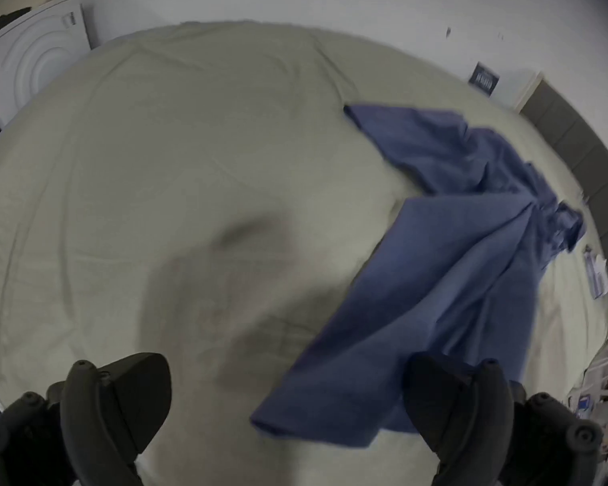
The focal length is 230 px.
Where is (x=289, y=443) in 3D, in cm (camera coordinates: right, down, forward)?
(-0.6, 10.5, 8.8)

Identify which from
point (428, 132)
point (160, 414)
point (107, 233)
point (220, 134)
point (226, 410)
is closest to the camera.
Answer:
point (160, 414)

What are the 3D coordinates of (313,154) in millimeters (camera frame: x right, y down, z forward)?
(8, -68, 167)

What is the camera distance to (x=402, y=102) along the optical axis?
0.229 m

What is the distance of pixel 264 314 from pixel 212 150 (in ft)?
0.421

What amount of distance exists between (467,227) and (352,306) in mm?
103

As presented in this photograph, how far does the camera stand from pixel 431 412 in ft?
0.192

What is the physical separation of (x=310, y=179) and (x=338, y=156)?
35 mm

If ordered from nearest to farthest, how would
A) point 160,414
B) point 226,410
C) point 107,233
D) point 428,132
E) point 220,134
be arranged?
point 160,414, point 226,410, point 107,233, point 220,134, point 428,132

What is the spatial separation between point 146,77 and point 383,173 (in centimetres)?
32.9

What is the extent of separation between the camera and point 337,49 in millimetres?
286

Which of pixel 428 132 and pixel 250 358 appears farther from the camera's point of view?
pixel 428 132

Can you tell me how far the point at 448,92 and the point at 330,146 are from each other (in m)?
0.320

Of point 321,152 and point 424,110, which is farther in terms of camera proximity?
point 424,110

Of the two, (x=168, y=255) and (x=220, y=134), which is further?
(x=220, y=134)

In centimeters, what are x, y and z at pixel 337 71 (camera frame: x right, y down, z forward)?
(4.8, -22.5, 24.1)

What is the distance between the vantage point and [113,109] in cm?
17.4

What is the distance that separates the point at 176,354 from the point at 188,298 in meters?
0.032

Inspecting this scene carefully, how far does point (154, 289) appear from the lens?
0.365ft

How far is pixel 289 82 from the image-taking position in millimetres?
213

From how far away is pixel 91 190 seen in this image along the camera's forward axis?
13.0cm

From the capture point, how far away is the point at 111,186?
134 millimetres

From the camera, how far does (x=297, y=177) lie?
156 mm
